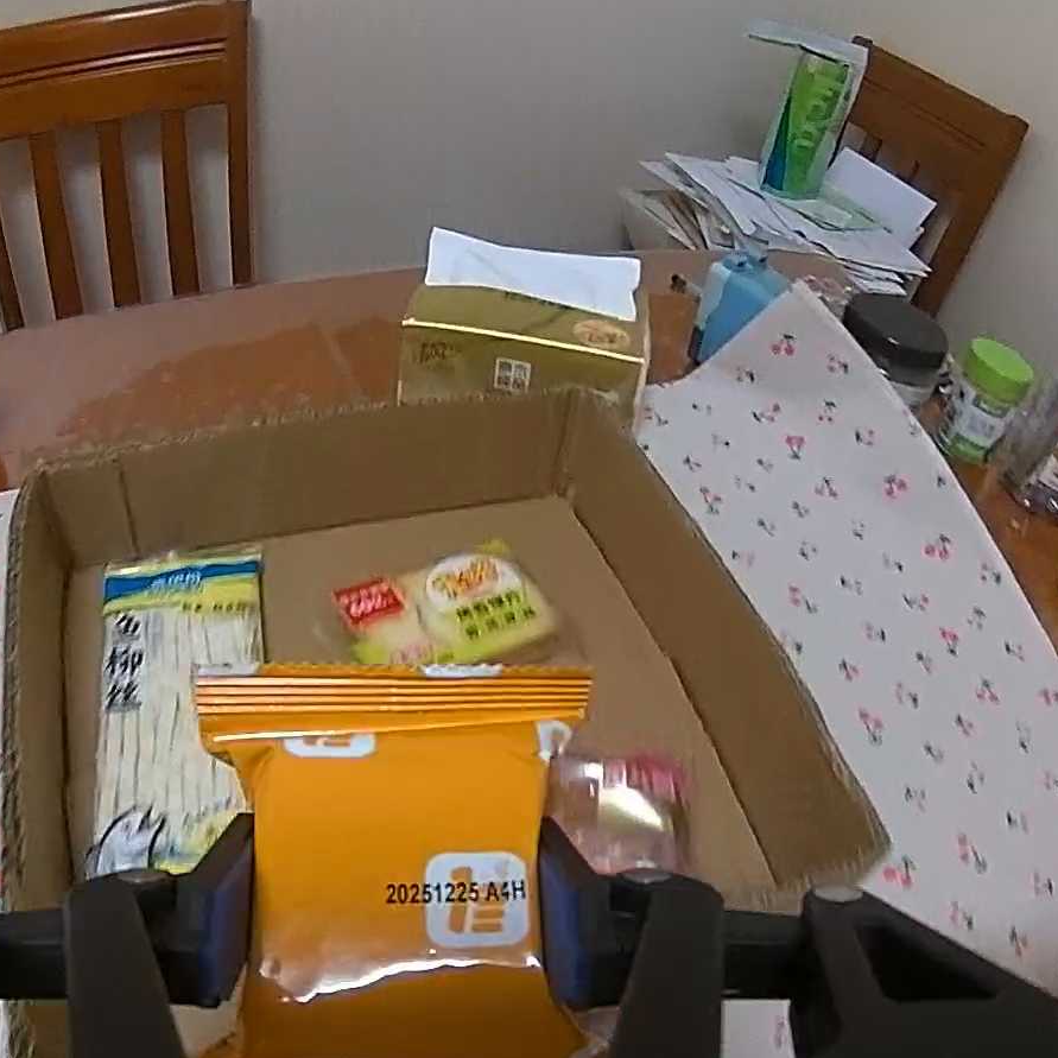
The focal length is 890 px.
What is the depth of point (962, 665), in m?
0.380
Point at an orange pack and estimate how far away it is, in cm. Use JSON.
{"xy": [397, 790], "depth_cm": 14.3}
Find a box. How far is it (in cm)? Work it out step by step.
Position in the image: (463, 340)
Edge pixels: (402, 341), (647, 360)
Size in the image = √((647 − 402)² + (360 − 341)²) = 246 px
Real size ≈ 13.0 cm
Distance from the camera = focal length × real size ÷ size in the image = 890 × 13.0 ÷ 246 = 47.0 cm
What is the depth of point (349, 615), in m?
0.342
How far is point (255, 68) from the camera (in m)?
1.000
